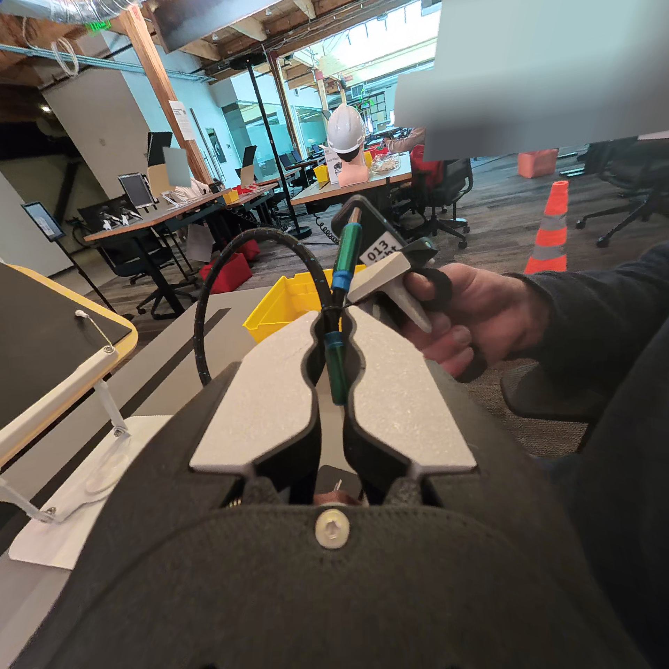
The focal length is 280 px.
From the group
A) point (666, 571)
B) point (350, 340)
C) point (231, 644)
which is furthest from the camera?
point (666, 571)

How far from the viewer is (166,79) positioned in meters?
3.599

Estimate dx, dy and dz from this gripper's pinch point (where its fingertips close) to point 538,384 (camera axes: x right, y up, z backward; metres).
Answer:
(0.236, -0.068, -0.182)

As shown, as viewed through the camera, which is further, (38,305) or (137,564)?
(38,305)

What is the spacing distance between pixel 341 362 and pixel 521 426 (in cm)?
121.8

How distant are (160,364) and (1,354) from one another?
1.124 ft

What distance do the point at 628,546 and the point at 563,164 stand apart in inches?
201.05

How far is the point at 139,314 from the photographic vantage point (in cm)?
307.6

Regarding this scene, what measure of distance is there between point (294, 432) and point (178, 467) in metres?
0.026

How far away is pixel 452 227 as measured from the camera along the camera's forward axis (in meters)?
2.802

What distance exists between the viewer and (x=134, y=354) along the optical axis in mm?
2324

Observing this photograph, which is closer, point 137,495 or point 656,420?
point 137,495

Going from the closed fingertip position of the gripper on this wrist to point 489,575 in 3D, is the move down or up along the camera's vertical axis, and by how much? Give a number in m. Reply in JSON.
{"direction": "down", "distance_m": 0.048}

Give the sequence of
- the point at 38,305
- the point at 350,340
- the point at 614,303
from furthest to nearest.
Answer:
1. the point at 38,305
2. the point at 614,303
3. the point at 350,340

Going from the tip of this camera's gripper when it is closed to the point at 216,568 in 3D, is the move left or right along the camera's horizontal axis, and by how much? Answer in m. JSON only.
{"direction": "left", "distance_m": 0.019}

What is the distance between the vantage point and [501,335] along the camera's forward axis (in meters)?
0.259

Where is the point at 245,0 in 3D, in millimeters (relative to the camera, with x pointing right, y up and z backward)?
(-990, 3732, -3133)

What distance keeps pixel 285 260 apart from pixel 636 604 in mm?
3443

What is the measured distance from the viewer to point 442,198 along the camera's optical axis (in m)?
2.291

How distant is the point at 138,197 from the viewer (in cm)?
299.0

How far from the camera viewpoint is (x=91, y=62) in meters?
4.312

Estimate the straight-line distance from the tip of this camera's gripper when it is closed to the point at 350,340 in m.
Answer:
0.042

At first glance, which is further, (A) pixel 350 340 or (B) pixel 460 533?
(A) pixel 350 340

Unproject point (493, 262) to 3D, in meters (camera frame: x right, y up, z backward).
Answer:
(1.210, 0.545, -2.135)

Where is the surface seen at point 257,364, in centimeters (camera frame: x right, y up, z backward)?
(-2.5, -1.0, -9.2)

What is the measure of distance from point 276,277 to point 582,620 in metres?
3.071

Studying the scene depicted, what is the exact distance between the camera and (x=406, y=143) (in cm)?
227.6
